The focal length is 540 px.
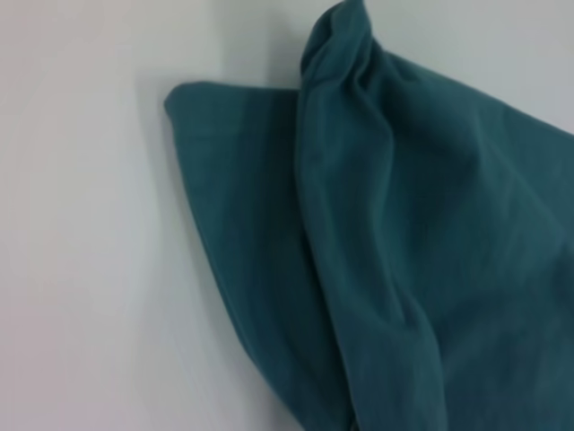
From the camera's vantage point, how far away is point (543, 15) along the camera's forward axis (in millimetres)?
389
